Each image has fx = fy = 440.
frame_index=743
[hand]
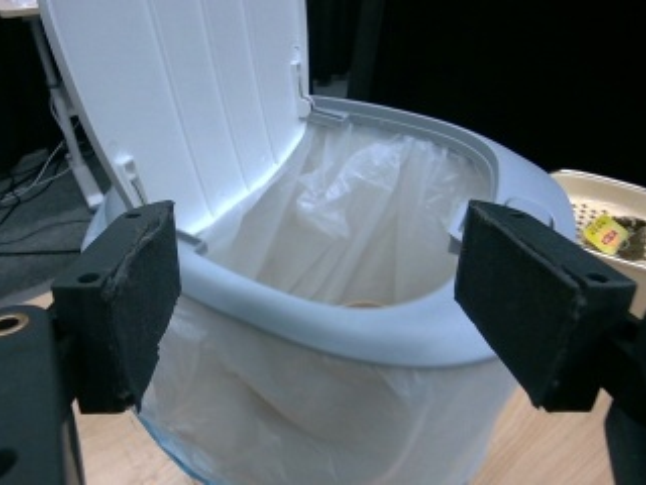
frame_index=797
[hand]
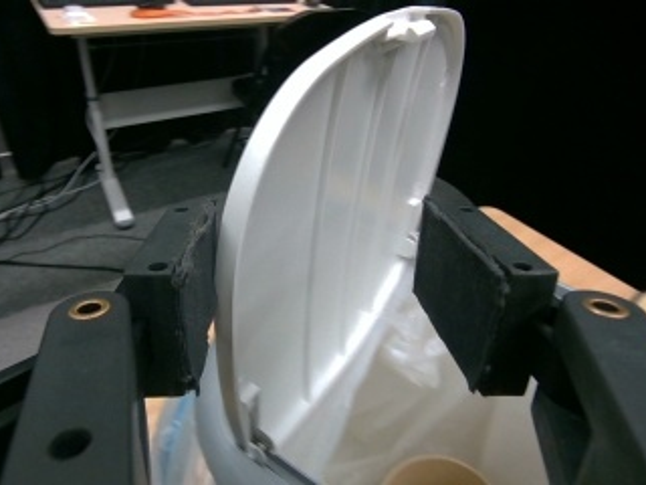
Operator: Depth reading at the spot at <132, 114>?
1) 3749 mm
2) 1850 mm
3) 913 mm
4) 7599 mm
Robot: 2
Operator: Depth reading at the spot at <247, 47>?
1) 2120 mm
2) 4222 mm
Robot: 1
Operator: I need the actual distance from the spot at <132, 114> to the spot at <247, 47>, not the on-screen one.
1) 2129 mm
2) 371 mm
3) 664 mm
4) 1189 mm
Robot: 3
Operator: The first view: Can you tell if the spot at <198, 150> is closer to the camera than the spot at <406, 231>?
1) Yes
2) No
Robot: 1
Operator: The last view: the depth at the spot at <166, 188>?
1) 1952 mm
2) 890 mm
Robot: 1
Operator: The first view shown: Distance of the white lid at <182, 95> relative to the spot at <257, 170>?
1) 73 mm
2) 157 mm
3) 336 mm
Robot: 1
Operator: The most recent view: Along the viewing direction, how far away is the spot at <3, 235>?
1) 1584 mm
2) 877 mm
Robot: 1
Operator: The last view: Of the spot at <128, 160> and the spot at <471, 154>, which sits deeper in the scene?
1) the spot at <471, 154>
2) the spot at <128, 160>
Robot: 2
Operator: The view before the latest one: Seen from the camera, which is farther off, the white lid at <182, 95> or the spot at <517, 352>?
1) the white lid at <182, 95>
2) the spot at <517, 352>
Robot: 1
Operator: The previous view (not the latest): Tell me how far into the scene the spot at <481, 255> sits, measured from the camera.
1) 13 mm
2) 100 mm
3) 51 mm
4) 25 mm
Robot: 2
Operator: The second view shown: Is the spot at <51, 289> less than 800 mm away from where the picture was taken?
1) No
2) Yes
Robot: 1
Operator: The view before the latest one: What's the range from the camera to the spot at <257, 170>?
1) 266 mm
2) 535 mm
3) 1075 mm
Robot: 1
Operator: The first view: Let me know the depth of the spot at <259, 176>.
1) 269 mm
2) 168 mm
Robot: 1
